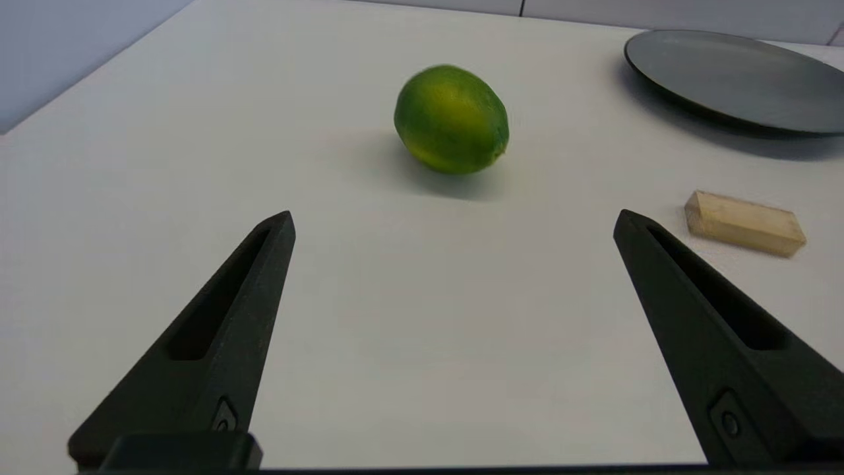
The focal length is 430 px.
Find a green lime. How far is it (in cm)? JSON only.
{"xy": [450, 119], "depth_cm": 26.3}
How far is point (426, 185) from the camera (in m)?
0.296
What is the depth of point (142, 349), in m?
0.197
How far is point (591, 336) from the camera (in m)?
0.218
